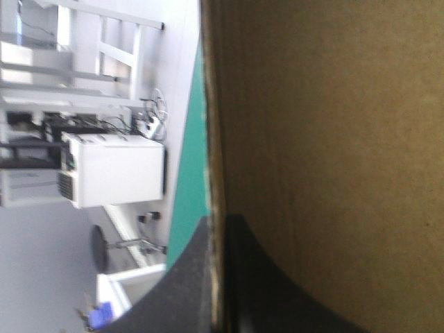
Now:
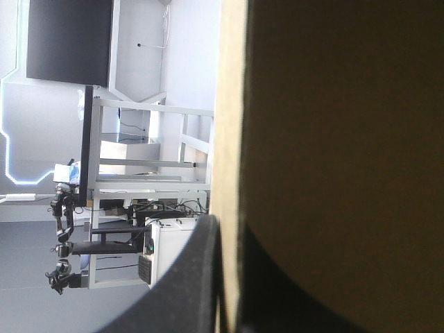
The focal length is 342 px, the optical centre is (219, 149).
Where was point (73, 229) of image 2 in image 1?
out of view
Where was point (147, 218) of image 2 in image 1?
[63, 133]
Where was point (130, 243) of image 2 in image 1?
[46, 159]
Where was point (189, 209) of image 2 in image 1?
[112, 126]
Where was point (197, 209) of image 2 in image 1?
[120, 126]
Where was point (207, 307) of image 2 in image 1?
on the gripper
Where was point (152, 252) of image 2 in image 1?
[72, 168]
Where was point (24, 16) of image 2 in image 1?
out of view
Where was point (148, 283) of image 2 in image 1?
[72, 200]
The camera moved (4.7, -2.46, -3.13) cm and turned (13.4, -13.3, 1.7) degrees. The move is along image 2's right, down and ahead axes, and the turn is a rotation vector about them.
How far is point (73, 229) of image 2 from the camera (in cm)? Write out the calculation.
Same point in image 1: out of view, so can't triangulate
Estimated depth ≈ 246.9 cm
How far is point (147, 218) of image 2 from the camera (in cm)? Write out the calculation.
Same point in image 1: (63, 133)
Lens distortion: small
Corrected for the turn = (63, 133) rotated by (-13.4, 13.3, -1.7) degrees = (150, 216)
Disparity in x = 150 - 147 = 3 px, too small to triangulate
Estimated depth ≈ 248.8 cm
